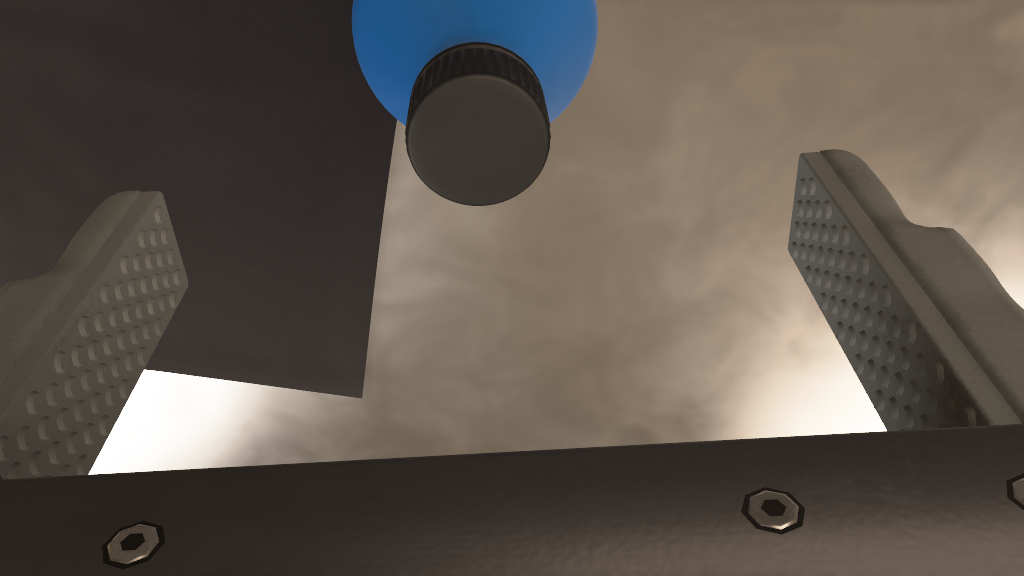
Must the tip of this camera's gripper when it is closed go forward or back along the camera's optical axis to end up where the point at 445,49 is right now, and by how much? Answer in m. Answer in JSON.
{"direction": "forward", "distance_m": 0.030}

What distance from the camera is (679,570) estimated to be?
0.218 ft

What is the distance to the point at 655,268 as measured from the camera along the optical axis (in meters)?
0.462

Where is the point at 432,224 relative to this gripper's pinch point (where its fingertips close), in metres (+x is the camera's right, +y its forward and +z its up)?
(-0.034, 0.282, 0.019)

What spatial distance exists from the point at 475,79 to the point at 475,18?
37mm

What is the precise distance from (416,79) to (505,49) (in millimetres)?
20

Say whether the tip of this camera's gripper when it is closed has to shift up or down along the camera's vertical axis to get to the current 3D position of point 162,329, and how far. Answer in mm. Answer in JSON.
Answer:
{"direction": "down", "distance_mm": 19}

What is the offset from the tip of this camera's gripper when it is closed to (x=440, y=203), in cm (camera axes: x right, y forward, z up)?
(-3.0, 27.6, 2.9)

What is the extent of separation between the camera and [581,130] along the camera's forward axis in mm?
420

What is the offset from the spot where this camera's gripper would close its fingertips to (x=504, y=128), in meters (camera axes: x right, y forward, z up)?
(0.004, 0.020, 0.020)

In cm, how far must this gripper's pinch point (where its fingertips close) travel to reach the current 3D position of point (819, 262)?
5.8

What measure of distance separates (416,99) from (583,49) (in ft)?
0.238

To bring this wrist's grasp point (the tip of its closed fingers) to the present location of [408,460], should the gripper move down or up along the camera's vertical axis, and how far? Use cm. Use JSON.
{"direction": "down", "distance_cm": 2.7}

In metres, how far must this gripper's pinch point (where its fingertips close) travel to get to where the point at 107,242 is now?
0.062

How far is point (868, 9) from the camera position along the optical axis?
39.2 cm

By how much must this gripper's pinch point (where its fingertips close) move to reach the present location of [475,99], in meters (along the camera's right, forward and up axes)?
(-0.002, 0.017, 0.025)

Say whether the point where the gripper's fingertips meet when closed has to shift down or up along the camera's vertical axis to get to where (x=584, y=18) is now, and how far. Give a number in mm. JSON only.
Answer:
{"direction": "up", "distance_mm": 58}

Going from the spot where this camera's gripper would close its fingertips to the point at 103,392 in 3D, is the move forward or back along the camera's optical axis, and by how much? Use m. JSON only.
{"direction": "back", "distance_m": 0.031}

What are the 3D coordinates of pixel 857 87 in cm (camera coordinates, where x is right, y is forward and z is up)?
(15.7, 41.1, 9.1)

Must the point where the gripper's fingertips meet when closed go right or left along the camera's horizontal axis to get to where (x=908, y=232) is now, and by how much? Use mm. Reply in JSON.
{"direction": "right", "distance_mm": 62}
